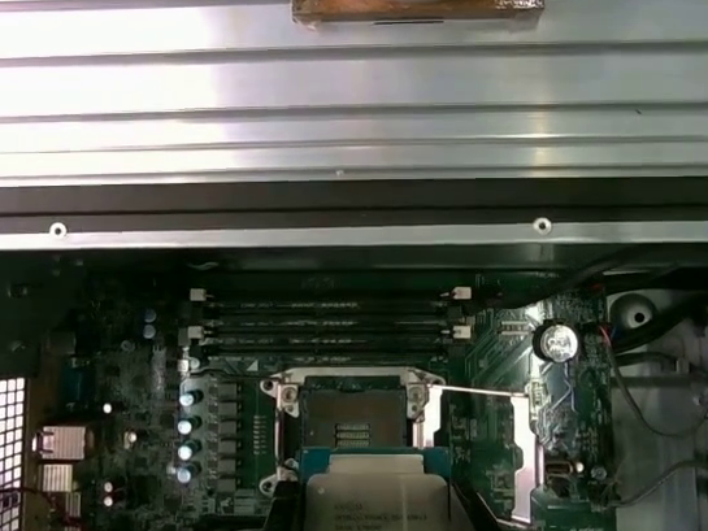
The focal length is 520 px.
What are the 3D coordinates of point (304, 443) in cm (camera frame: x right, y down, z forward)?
(-2.7, 9.8, 27.9)

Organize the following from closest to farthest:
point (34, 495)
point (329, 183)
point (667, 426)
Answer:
point (329, 183), point (34, 495), point (667, 426)

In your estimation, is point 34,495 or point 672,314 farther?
point 672,314

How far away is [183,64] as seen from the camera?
0.334 m

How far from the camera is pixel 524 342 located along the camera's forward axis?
0.286 metres

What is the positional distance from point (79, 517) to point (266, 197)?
233 millimetres

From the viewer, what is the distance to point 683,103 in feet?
1.049

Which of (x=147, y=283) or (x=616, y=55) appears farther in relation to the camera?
(x=616, y=55)

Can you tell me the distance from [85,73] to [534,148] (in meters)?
0.292

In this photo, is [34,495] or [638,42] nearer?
[34,495]

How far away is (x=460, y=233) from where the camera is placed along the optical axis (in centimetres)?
14.4

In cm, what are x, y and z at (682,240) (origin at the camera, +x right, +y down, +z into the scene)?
(9.1, -0.7, 14.1)

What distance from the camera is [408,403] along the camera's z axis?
27.9 cm

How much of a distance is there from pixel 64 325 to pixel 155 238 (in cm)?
16.8

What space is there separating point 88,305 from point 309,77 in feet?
0.637

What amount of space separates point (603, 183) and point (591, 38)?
23.3 cm

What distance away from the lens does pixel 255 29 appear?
335 mm

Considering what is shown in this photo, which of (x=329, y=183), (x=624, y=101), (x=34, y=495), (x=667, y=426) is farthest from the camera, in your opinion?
(x=624, y=101)

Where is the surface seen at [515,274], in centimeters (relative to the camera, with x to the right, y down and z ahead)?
(9.1, 0.5, 29.0)

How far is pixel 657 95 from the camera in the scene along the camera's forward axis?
0.321 m

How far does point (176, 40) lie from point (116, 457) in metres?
0.260

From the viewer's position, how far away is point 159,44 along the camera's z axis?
1.101 ft

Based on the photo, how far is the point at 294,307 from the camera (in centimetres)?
29.0
